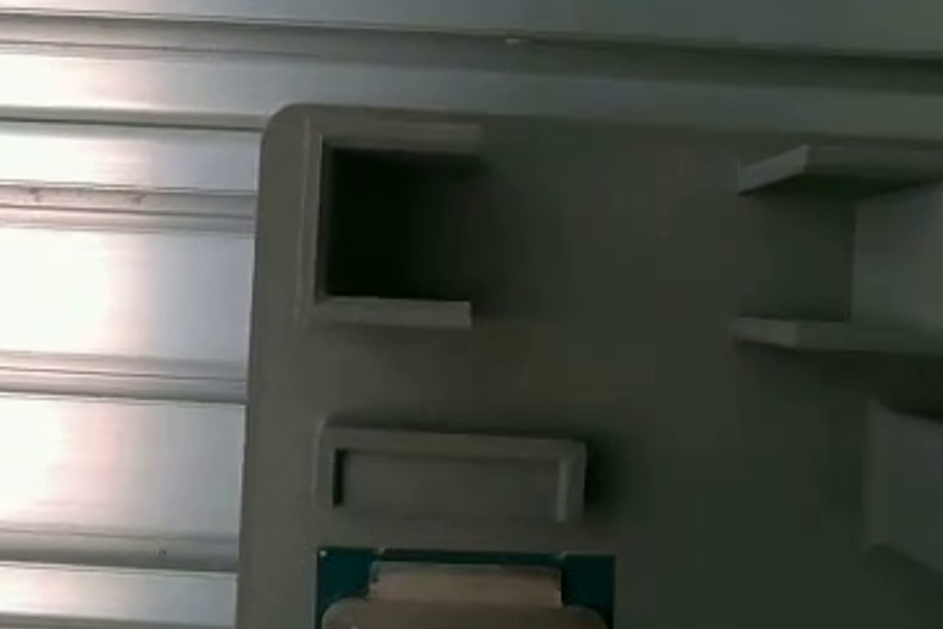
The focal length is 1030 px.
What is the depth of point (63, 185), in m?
0.24
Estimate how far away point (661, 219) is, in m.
0.23
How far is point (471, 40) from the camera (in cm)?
23.6
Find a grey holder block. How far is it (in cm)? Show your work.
Location: (910, 196)
Edges: (849, 349), (857, 146)
Apparent size = √((857 - 849)² + (349 - 146)²) = 203 px
Actual size ≈ 3.8 cm
Depth = focal length × actual size / apparent size = 1030 × 3.8 / 203 = 19.3 cm
